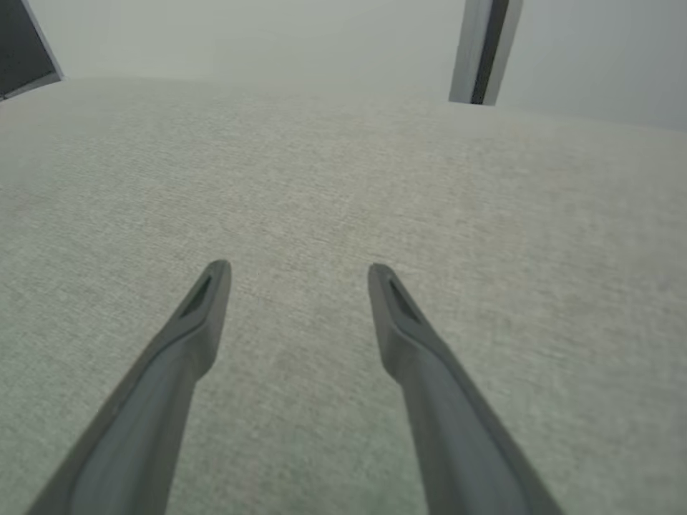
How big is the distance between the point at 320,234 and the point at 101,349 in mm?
106

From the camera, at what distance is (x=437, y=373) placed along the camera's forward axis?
0.074 m

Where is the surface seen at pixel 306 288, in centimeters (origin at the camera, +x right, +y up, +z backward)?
(-1.6, -1.3, -14.9)

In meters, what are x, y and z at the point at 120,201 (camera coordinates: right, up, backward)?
(-0.135, 0.034, -0.198)

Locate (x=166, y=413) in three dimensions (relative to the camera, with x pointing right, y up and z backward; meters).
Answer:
(-0.033, -0.029, -0.062)

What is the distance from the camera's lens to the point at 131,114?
0.310 meters

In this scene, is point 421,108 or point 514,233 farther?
point 421,108

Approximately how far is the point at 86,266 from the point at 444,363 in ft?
0.564

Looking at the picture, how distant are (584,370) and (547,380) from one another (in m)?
0.014

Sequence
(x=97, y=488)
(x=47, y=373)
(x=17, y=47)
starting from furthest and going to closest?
(x=17, y=47) > (x=47, y=373) > (x=97, y=488)

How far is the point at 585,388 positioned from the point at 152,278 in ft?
0.567

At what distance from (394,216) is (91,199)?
184 mm

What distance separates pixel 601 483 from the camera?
0.102 metres

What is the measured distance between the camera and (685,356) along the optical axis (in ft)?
0.418

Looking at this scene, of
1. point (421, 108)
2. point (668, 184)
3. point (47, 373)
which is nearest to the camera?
point (47, 373)

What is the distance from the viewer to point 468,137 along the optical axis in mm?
248

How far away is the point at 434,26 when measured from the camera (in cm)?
52.8

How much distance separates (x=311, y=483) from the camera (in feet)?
0.330

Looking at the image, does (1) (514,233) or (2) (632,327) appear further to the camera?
(1) (514,233)

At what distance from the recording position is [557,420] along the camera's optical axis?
11.3 centimetres

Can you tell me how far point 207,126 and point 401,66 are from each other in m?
0.420

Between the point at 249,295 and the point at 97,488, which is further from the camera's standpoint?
the point at 249,295

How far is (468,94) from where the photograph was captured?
58.2 centimetres
